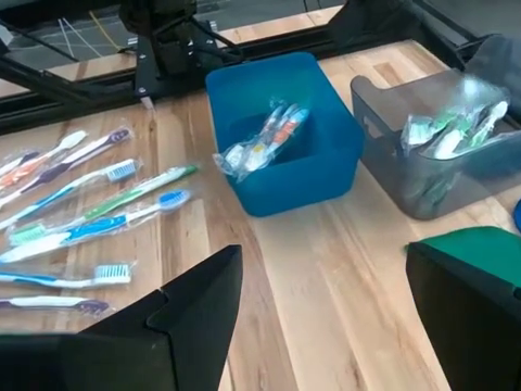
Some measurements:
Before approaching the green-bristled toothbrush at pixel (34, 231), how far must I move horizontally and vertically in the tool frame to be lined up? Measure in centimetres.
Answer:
Go 26 cm to the left and 9 cm down.
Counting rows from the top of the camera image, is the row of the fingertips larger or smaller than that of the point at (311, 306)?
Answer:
The row number is smaller for the fingertips.
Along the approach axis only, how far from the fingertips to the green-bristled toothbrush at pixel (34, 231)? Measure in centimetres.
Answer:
I'd say 20 cm.
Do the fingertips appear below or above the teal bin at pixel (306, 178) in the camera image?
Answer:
In the camera image, the fingertips are below the teal bin at pixel (306, 178).
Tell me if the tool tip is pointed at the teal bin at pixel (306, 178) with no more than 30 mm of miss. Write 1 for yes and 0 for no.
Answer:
0
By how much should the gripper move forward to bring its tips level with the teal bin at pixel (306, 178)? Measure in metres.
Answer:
Still 0.20 m.
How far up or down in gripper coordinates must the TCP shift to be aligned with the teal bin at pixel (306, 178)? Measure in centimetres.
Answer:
The up/down move of the end effector in its own frame that lines it up with the teal bin at pixel (306, 178) is 4 cm down.
